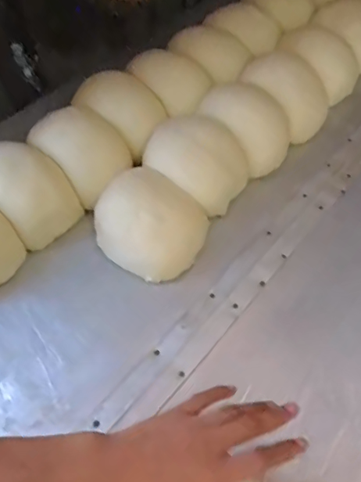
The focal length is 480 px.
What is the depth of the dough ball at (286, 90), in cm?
70.7
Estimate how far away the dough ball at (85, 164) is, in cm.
61.3
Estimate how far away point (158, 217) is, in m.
0.546
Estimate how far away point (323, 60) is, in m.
0.730
